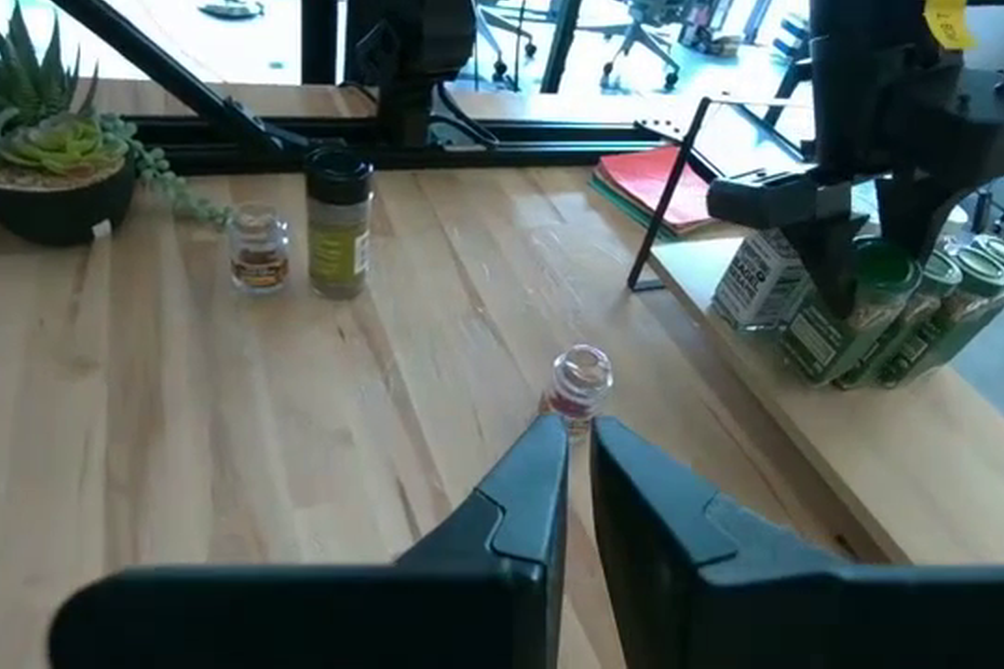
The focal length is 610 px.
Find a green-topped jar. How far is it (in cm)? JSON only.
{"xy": [949, 330], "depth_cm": 41.9}
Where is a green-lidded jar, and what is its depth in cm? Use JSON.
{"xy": [829, 341], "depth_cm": 39.2}
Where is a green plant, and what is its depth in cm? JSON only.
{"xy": [62, 146], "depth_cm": 40.2}
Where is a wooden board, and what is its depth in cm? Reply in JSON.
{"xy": [956, 492], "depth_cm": 39.9}
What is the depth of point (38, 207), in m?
0.407
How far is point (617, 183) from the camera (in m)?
0.669
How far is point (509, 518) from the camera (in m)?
0.068
